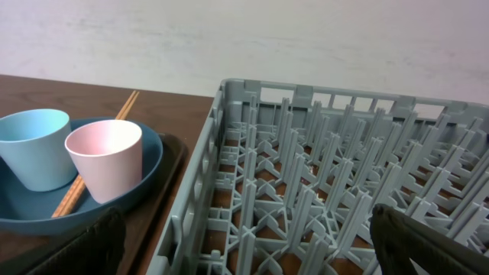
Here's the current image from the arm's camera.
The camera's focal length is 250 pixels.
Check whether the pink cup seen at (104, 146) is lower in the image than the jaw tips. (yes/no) no
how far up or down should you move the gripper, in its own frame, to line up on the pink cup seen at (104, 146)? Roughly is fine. 67 mm down
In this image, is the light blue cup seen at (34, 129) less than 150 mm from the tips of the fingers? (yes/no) no
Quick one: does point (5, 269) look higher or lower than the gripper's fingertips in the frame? lower
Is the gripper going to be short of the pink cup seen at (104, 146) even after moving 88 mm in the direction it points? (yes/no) yes
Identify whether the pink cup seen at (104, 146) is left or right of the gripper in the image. left
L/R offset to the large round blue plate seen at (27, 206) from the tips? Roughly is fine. 250 mm left
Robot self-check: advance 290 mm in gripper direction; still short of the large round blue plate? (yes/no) no
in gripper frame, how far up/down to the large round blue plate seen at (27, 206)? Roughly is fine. 122 mm down
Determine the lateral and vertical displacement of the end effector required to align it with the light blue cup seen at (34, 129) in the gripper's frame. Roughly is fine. 264 mm left, 50 mm down
